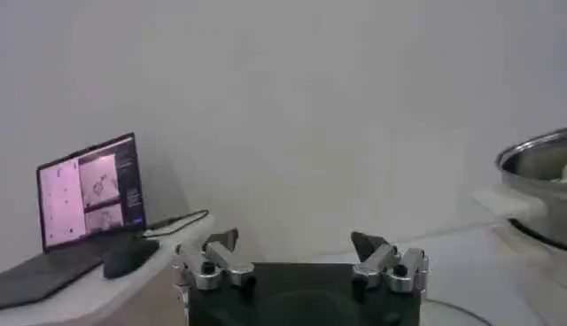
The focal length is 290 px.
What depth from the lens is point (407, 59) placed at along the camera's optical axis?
63.5 centimetres

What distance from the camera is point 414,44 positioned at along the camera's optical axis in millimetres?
625

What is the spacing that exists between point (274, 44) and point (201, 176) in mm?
402

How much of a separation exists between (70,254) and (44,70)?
1.907 ft

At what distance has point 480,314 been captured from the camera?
0.438 meters

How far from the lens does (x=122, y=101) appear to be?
2.752ft

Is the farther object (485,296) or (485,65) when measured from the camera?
(485,65)

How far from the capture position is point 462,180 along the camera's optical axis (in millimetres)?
655

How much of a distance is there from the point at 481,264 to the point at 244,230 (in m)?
0.552

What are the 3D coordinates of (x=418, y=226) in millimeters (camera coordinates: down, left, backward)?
(152, -331, -702)

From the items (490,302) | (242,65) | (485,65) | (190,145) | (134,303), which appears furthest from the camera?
(134,303)

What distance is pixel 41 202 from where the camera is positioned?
2.702ft

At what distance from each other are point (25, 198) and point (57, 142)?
0.232 m

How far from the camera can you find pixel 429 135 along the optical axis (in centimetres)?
65.5

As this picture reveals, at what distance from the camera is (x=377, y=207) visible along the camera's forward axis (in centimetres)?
71.8

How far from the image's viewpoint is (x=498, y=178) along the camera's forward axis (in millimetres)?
638

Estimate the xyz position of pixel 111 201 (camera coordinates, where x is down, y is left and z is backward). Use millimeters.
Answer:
(97, 432, -736)

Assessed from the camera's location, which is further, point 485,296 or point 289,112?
point 289,112

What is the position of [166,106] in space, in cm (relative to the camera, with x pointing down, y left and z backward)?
(-15.7, 32.1, -80.9)

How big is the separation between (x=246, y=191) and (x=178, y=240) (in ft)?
0.845

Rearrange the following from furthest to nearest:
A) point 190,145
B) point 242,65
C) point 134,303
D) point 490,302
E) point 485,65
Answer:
point 134,303
point 190,145
point 242,65
point 485,65
point 490,302

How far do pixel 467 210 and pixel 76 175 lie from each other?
98.9 centimetres

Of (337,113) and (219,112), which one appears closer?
(337,113)
